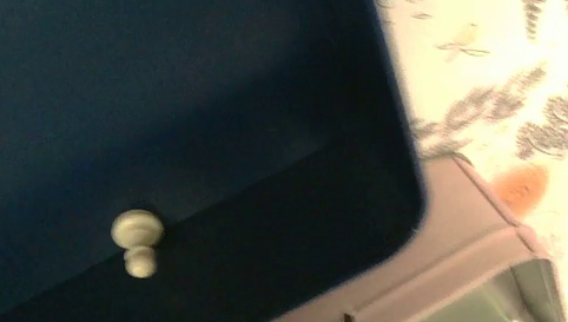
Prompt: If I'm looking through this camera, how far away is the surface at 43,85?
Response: 0.142 metres

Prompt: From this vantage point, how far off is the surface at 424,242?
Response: 0.188 metres

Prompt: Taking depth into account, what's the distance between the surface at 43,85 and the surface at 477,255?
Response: 0.148 metres

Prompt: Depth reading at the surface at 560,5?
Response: 0.178 metres

